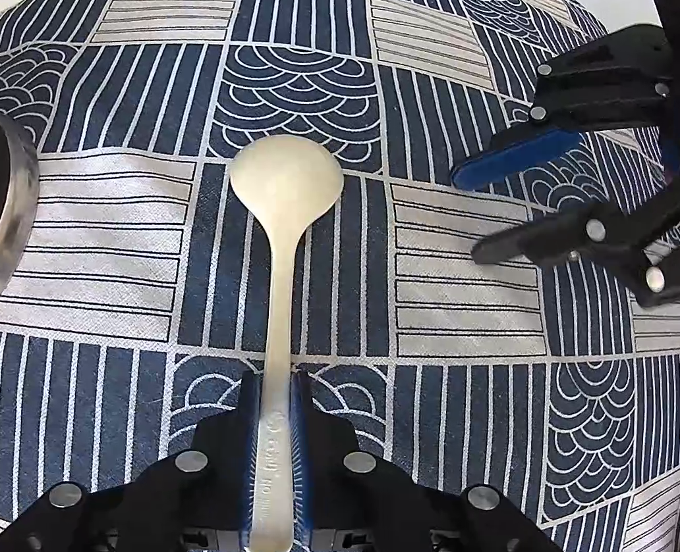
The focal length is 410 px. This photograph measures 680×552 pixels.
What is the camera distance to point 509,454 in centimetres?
14.1

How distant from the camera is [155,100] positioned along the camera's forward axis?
0.152 metres

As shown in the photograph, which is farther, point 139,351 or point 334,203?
point 334,203

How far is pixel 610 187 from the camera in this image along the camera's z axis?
0.212 metres

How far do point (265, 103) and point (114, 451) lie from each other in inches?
5.91

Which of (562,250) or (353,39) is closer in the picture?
(562,250)

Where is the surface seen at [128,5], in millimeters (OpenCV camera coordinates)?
(-111, -156, 168)

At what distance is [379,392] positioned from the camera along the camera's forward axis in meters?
0.136

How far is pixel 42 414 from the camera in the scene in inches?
4.07

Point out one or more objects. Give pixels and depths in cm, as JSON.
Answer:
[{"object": "cream spoon", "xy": [277, 277], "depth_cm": 13.3}]

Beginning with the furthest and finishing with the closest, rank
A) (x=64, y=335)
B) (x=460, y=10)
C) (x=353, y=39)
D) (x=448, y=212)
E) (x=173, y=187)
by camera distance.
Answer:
1. (x=460, y=10)
2. (x=353, y=39)
3. (x=448, y=212)
4. (x=173, y=187)
5. (x=64, y=335)

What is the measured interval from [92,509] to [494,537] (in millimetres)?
76

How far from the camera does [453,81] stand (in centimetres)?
20.0

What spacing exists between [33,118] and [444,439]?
22.1 cm

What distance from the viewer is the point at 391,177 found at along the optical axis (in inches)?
6.56

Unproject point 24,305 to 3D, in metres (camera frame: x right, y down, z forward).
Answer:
(-0.112, 0.010, 0.112)

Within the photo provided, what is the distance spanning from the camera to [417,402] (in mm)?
139

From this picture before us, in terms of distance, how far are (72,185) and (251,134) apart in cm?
7.6
